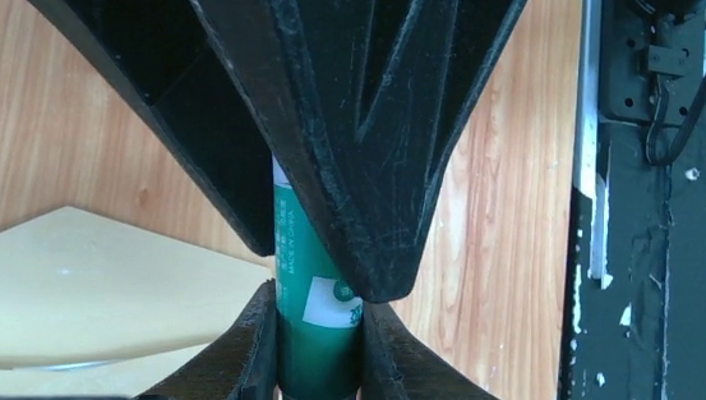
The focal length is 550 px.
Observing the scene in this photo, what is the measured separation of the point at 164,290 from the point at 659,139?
1.076 feet

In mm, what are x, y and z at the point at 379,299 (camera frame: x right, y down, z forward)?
(5, 18, 99)

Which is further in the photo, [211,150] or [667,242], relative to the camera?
[667,242]

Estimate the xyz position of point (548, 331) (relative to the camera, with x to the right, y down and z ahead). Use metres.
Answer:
(0.121, 0.082, 0.344)

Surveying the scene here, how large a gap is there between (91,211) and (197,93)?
0.226 m

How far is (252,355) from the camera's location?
9.2 centimetres

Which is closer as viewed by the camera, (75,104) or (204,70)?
(204,70)

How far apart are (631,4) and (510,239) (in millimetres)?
176

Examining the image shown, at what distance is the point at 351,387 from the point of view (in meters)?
0.120

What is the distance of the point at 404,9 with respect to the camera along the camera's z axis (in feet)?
0.266

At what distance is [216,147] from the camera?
0.366 feet

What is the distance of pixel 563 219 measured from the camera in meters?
0.357

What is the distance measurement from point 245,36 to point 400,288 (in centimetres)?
5.3

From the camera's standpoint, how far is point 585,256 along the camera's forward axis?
14.02 inches

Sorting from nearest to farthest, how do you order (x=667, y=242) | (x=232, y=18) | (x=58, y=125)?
1. (x=232, y=18)
2. (x=58, y=125)
3. (x=667, y=242)

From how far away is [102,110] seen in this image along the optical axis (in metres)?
0.308

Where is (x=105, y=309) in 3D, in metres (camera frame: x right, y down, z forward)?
(-0.135, 0.060, 0.292)

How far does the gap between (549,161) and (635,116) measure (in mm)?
65

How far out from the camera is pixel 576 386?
343 millimetres

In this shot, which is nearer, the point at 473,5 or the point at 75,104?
the point at 473,5

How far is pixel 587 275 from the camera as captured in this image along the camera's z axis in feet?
1.165

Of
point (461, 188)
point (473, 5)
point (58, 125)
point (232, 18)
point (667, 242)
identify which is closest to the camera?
point (232, 18)
